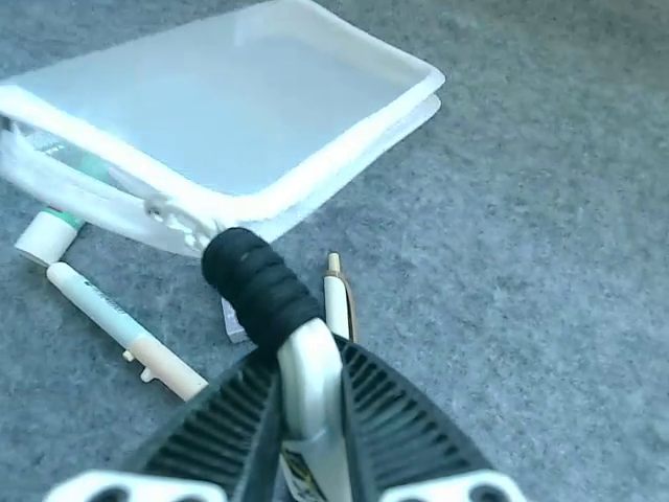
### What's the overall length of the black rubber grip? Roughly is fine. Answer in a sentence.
The actual length of the black rubber grip is close to 1 inch.

